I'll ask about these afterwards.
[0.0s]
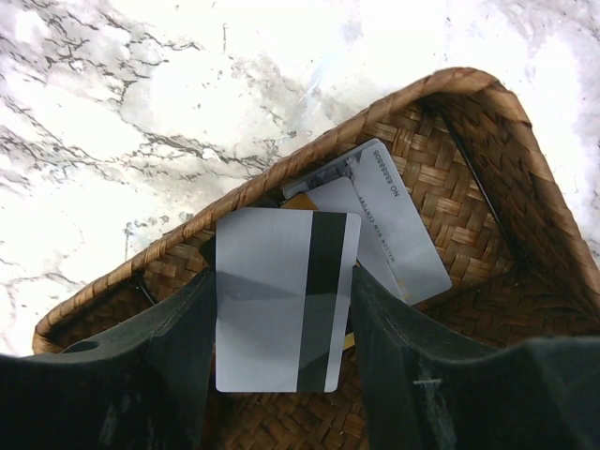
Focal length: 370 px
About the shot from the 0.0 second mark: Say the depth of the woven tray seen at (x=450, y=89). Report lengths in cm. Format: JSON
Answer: {"answer_cm": 10.0}
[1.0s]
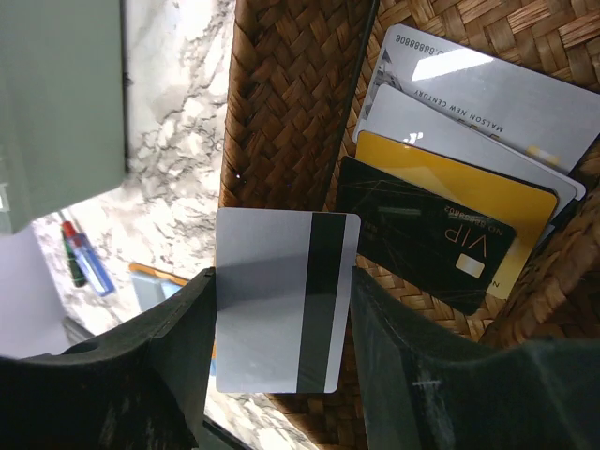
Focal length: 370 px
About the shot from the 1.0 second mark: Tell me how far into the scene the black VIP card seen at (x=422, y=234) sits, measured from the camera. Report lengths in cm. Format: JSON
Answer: {"answer_cm": 17.3}
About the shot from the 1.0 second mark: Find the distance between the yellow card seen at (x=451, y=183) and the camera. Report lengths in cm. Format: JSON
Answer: {"answer_cm": 15.4}
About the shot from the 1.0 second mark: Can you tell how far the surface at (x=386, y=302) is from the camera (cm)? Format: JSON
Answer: {"answer_cm": 10.2}
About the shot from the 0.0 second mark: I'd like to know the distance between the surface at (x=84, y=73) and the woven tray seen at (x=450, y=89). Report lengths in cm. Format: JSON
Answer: {"answer_cm": 18.0}
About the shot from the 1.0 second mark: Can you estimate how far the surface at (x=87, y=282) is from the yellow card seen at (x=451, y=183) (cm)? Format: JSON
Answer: {"answer_cm": 60.5}
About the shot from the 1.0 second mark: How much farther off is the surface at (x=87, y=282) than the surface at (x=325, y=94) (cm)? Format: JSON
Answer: {"answer_cm": 42.3}
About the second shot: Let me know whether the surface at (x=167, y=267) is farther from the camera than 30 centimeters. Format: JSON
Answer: {"answer": true}
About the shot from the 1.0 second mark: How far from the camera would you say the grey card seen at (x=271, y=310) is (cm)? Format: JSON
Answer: {"answer_cm": 14.9}
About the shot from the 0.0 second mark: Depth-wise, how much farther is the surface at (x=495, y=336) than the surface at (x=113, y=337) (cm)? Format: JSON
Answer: {"answer_cm": 7.0}
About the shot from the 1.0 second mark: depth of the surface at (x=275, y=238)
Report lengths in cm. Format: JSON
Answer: {"answer_cm": 13.9}
